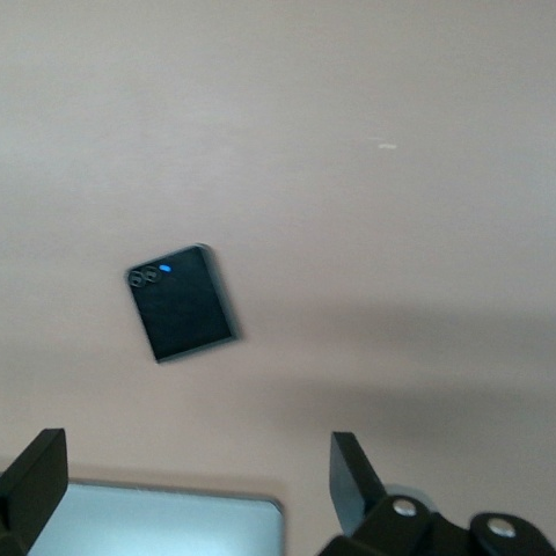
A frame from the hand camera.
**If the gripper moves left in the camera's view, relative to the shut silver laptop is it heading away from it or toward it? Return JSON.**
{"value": "toward it"}

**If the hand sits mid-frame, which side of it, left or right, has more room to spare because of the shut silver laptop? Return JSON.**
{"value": "right"}

